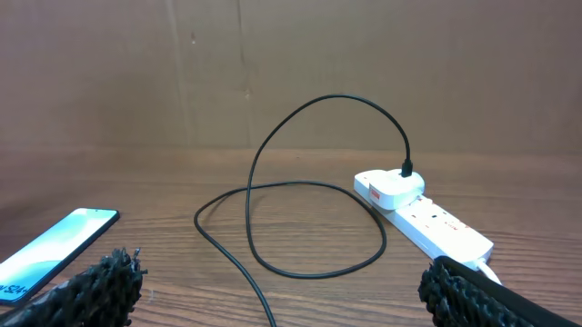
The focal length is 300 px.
(1) Estimate the camera's range to point 256,136. I need it in centimeters.
Solution: 64.3 cm
(2) What's the camera's distance to point 32,165? I need it in centimeters.
Solution: 61.1 cm
(3) What's the camera depth reading for point 468,133? I need it in centimeters.
Solution: 57.9 cm
(4) How far does the camera sit from point 93,159? I need it in centimeters.
Solution: 62.8 cm
